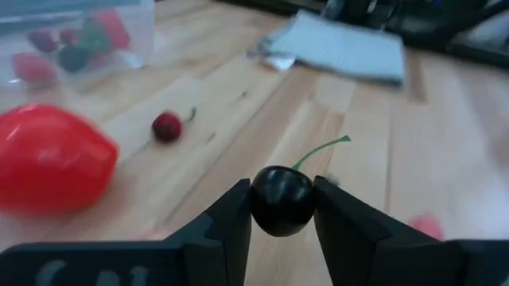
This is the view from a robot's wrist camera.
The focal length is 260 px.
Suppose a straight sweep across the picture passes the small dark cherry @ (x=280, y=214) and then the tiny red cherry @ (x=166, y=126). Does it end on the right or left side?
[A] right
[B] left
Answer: [B] left
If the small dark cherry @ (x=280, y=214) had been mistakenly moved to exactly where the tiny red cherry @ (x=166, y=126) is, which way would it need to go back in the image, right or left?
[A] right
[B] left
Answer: [A] right
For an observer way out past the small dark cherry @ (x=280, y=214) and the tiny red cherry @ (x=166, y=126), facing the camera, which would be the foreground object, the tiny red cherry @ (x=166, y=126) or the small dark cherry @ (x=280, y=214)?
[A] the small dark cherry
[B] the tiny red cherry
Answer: [B] the tiny red cherry
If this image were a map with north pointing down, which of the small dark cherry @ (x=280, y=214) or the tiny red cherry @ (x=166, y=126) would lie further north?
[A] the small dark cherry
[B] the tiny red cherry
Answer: [A] the small dark cherry
